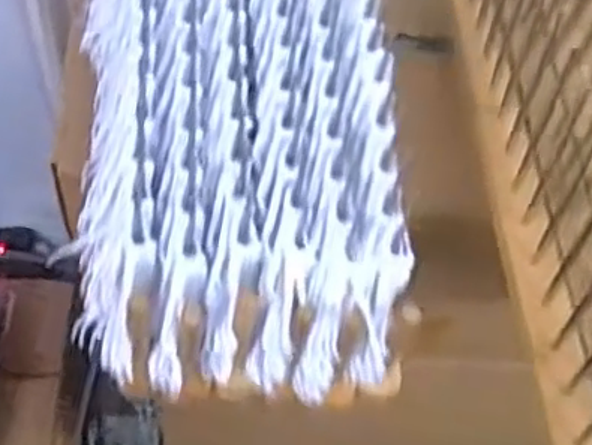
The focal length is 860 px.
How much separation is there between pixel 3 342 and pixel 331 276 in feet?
2.637

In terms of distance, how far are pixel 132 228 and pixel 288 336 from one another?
10.6 cm

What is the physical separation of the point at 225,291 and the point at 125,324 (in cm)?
6.0

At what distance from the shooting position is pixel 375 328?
0.495 metres

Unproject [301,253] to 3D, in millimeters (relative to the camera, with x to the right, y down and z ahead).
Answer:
(3, 17, 490)

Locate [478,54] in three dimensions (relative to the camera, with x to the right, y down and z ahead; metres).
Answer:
(0.132, -0.122, 0.631)

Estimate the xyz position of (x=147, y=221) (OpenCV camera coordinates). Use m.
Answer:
(-0.084, -0.001, 0.485)

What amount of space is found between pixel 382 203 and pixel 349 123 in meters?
0.056

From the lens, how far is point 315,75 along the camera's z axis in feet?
1.777

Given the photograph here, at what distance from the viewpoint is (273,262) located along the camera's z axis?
0.486 metres

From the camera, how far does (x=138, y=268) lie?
0.487 m

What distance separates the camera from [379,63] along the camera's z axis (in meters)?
0.546

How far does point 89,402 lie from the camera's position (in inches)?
50.53

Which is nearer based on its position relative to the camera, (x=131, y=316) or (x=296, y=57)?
(x=131, y=316)

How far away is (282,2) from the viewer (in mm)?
564

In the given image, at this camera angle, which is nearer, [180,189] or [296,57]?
[180,189]

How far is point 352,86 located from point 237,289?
15.1cm

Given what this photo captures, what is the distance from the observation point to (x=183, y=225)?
19.31 inches

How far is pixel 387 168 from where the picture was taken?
0.519 m
